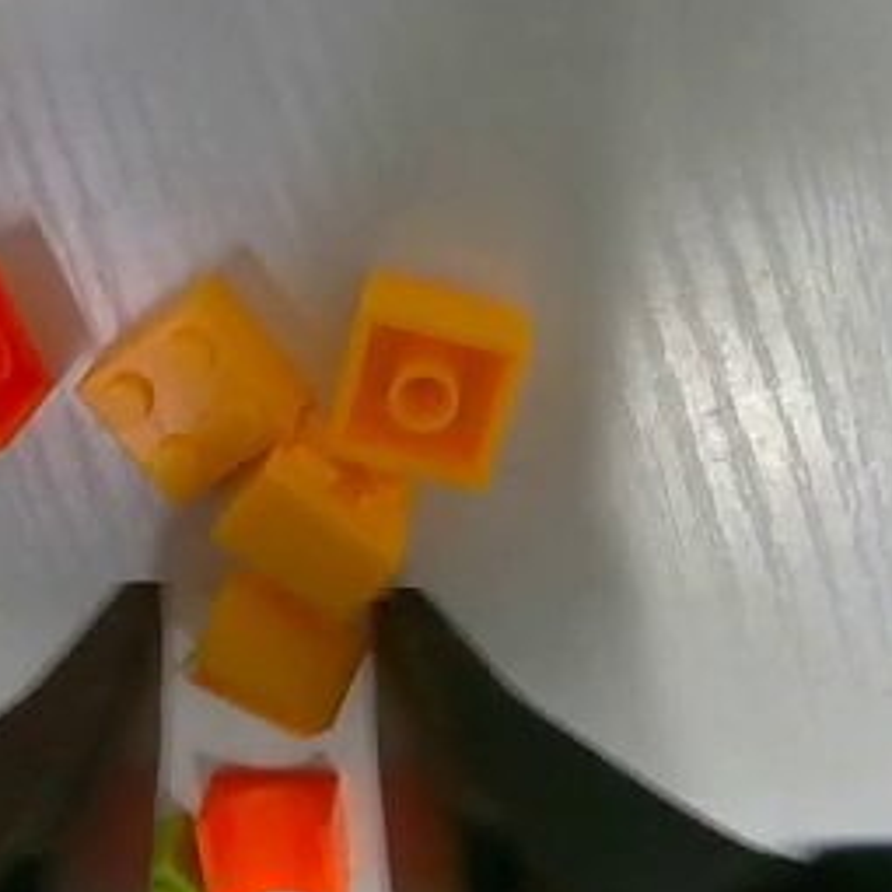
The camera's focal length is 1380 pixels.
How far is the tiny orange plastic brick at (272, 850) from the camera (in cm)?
16.0
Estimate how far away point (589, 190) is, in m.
0.128
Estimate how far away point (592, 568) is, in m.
0.144
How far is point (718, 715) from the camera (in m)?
0.149
